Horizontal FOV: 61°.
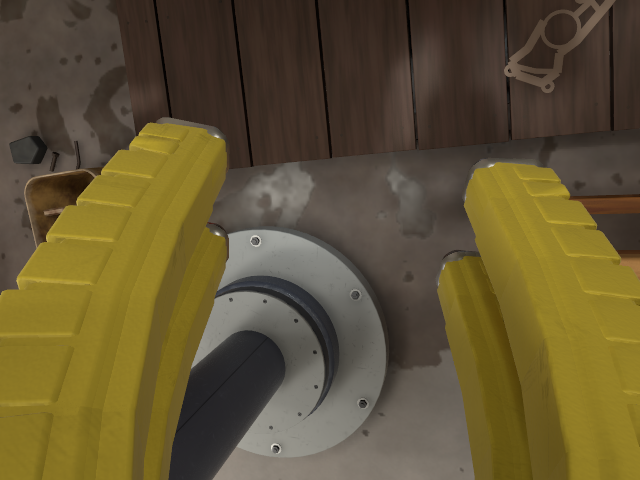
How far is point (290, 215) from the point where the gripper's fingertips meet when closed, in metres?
1.049

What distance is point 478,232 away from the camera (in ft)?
0.419

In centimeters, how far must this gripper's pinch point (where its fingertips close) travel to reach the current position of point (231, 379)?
82.1

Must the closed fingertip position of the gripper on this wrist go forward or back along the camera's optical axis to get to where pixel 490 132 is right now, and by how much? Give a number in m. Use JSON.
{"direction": "forward", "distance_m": 0.838}

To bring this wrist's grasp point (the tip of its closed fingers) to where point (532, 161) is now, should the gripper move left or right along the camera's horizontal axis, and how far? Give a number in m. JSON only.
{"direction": "right", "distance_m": 0.048}

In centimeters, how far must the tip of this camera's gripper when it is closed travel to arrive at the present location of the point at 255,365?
88.9

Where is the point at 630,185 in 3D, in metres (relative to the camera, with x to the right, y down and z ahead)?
(0.584, -0.102, 1.015)

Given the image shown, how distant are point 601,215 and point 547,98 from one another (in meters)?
0.260

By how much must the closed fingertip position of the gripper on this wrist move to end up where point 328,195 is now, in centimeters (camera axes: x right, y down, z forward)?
(1.3, -9.1, 101.6)

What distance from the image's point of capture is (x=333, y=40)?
1024mm

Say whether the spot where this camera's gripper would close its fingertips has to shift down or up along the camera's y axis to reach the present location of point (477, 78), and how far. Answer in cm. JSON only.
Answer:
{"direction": "up", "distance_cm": 28.6}

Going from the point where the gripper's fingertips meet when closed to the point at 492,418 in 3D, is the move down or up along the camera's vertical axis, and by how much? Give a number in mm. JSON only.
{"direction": "down", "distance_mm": 42}

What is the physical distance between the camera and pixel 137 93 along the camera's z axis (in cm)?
114.3

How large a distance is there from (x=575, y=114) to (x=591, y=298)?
0.966 metres

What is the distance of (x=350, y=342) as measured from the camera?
116.2 centimetres

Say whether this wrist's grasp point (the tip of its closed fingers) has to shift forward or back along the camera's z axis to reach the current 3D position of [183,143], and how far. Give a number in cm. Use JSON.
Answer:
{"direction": "back", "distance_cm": 2.0}

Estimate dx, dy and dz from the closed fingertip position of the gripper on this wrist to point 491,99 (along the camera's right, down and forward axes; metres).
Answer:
(0.304, -0.248, 0.827)

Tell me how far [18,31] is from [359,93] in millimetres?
853

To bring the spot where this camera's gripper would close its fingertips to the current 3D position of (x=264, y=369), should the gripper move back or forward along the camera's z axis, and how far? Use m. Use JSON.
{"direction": "forward", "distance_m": 0.865}

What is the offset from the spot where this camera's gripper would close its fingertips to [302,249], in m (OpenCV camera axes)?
(-0.043, 0.025, 1.004)
